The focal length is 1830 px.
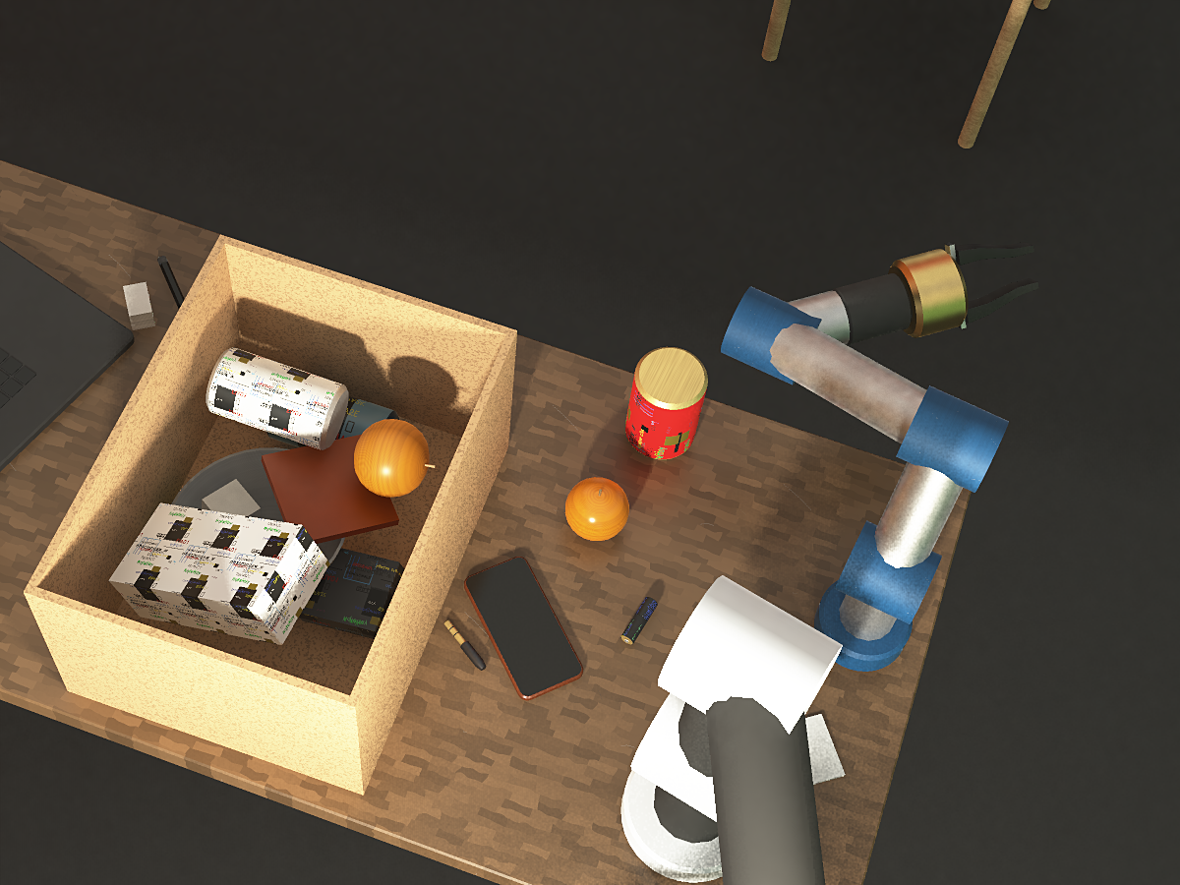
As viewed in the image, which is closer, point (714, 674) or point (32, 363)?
point (714, 674)

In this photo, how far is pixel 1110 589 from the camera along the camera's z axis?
276.8 cm

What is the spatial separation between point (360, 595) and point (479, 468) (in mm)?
166

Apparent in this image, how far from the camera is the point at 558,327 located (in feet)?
9.60

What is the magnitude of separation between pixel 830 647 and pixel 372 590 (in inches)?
20.75

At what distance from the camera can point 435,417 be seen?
1.88 meters

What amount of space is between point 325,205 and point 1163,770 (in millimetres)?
1576

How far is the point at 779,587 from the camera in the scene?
1.84m

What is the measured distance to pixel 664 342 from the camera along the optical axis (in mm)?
2929

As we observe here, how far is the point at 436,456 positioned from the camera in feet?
6.18

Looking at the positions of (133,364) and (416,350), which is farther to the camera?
(133,364)

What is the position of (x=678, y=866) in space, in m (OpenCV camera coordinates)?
(0.081, 0.385, 1.656)

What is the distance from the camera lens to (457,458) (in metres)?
1.64

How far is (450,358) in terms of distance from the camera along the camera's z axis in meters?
1.77

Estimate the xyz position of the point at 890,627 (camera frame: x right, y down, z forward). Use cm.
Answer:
(29.2, 18.0, 177.6)

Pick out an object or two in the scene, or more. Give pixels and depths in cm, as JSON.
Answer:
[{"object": "can", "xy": [666, 402], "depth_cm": 181.2}]

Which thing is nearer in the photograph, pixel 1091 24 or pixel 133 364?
pixel 133 364

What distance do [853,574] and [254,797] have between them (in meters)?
1.14
